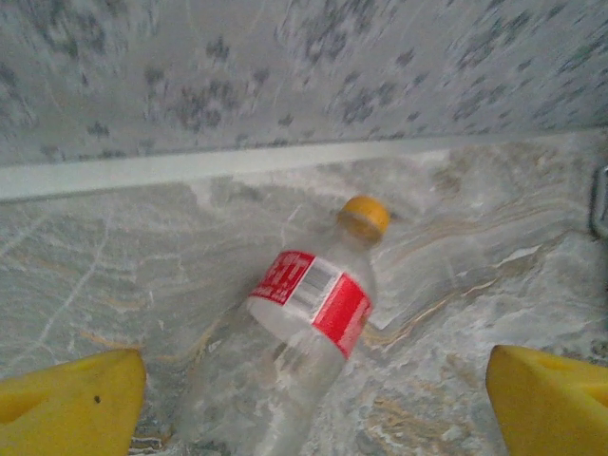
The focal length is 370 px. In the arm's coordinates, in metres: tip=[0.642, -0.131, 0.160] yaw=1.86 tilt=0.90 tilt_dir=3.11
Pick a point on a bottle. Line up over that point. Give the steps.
Bottle: pixel (277, 351)
Going straight down, the gripper lands at: (244, 374)
Offset right in the image ≈ 0.013 m
Offset up in the image ≈ 0.010 m
Image right, in the arm's axes = (cos(yaw), sin(yaw)) = (cos(1.86), sin(1.86)) = (-0.285, 0.958)
Image up, in the arm's axes = (-sin(yaw), cos(yaw)) = (-0.958, -0.285)
Move = offset right * image right + offset up * image up = 0.013 * (-0.285, 0.958) + 0.010 * (-0.958, -0.285) = (-0.013, 0.010) m
New position = tip + move = (0.642, -0.131) + (-0.013, 0.010) = (0.629, -0.121) m
Distance to move = sqrt((-0.013)^2 + 0.010^2) = 0.016 m
Lined up to begin with (within 0.02 m)? 0.016 < 0.02, so yes
